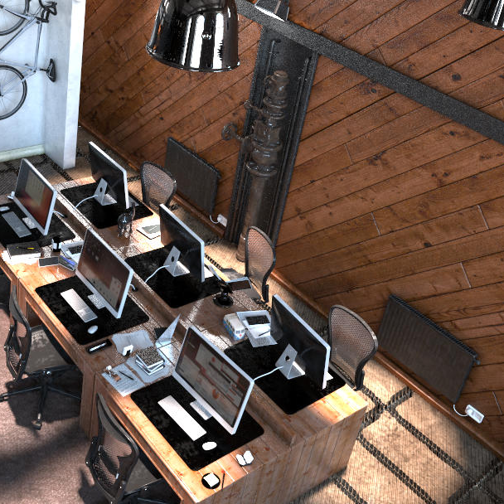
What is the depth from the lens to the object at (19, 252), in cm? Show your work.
Edge pixels: (1, 255), (40, 251)
Actual size parallel to the image plane ≈ 36.7 cm
Size in the image = √((40 − 1)² + (255 − 251)²) = 39 px
Focal length ≈ 740 px
Distance from the camera = focal length × actual size / size in the image = 740 × 36.7 / 39 = 696.4 cm
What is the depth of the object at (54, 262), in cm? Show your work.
Edge pixels: (38, 259), (76, 264)
Actual size parallel to the image plane ≈ 35.4 cm
Size in the image = √((76 − 38)² + (264 − 259)²) = 38 px
Distance from the camera = focal length × actual size / size in the image = 740 × 35.4 / 38 = 689.4 cm
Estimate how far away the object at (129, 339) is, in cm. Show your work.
Edge pixels: (114, 344), (148, 334)
Actual size parallel to the image plane ≈ 30.0 cm
Size in the image = √((148 − 114)² + (344 − 334)²) = 35 px
Distance from the camera = focal length × actual size / size in the image = 740 × 30.0 / 35 = 634.3 cm
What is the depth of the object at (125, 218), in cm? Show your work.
Edge pixels: (131, 200), (124, 236)
Actual size parallel to the image plane ≈ 37.8 cm
Size in the image = √((131 − 124)² + (236 − 200)²) = 37 px
Distance from the camera = focal length × actual size / size in the image = 740 × 37.8 / 37 = 756.0 cm
